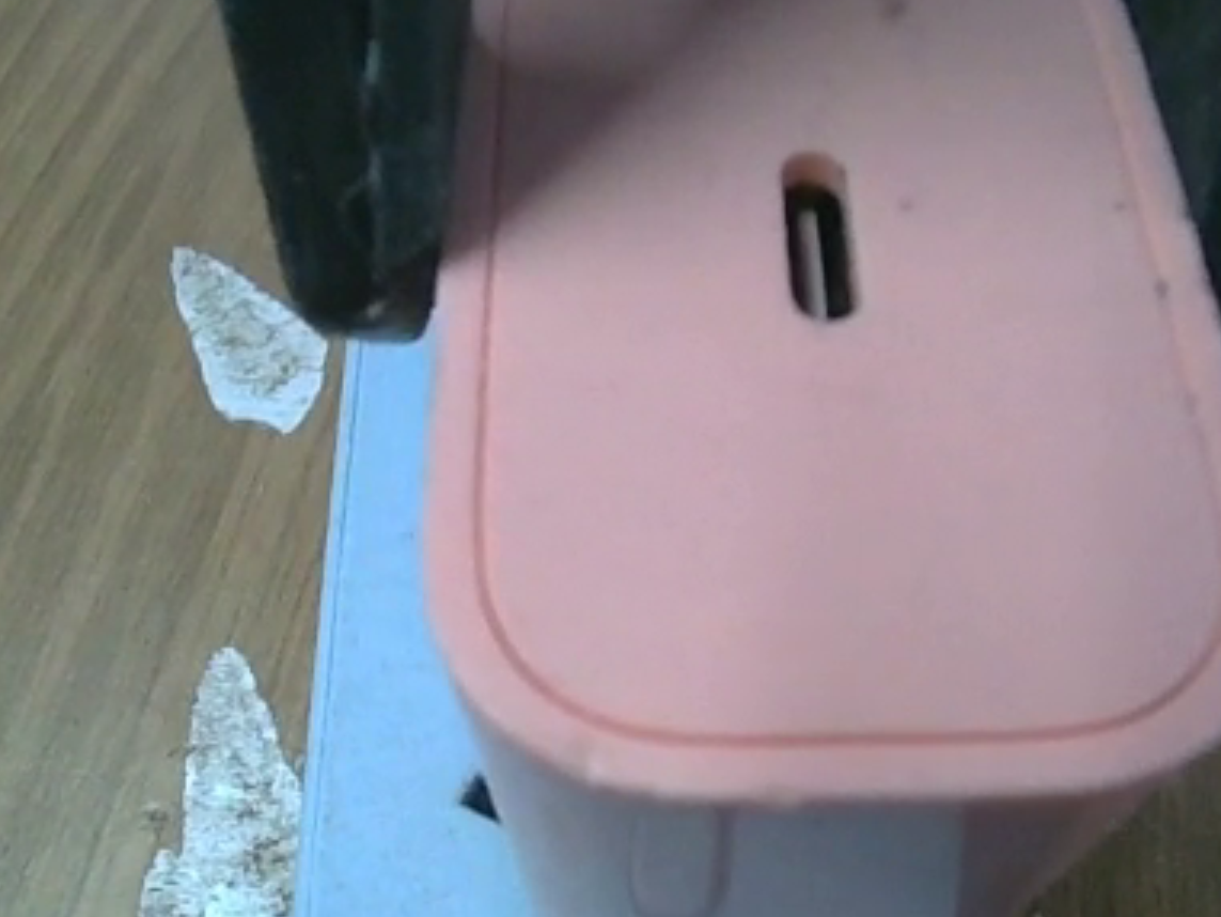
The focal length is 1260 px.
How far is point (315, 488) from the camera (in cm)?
14.4
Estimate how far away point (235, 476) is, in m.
0.146
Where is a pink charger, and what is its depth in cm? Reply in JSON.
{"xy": [860, 562], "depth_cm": 3.9}
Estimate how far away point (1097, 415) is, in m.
0.041
